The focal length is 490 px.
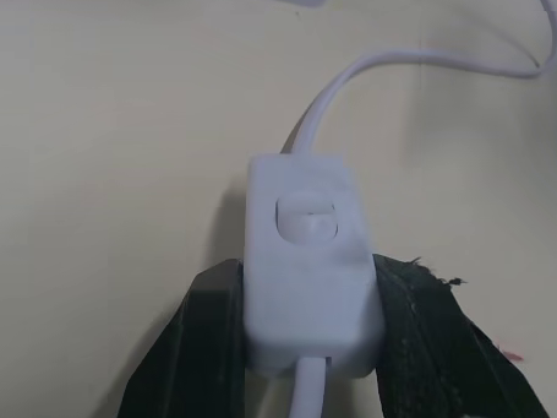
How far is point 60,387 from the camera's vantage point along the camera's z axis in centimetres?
8.8

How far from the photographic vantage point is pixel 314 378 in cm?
7.5

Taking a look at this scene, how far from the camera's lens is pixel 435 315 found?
0.07 meters

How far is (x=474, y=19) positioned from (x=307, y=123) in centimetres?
18.9

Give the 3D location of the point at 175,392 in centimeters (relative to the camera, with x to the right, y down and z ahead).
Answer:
(-1.4, 2.4, 6.2)

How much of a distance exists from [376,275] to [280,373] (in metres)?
0.02

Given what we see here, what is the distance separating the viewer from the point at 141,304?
0.338 ft

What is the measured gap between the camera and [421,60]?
0.23 metres

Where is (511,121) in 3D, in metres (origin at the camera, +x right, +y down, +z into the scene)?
(0.102, -0.038, 0.216)

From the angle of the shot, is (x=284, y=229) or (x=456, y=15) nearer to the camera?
(x=284, y=229)

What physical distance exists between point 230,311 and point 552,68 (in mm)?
276

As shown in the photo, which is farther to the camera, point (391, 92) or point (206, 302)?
point (391, 92)

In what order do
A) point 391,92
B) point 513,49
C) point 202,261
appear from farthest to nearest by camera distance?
point 513,49 → point 391,92 → point 202,261

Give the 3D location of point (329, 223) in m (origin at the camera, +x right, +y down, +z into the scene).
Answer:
(0.010, 0.003, 0.096)

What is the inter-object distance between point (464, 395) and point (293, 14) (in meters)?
0.20

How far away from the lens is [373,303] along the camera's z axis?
0.08 m

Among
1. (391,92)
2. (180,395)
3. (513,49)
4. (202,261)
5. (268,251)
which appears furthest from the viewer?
(513,49)

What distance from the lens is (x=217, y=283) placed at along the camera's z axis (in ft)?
0.27

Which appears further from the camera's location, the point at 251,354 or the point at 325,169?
the point at 325,169

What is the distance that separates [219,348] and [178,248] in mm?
53

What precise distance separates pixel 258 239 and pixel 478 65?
0.634 ft

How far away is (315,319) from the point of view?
8.0 centimetres

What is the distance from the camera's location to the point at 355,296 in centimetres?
8.3
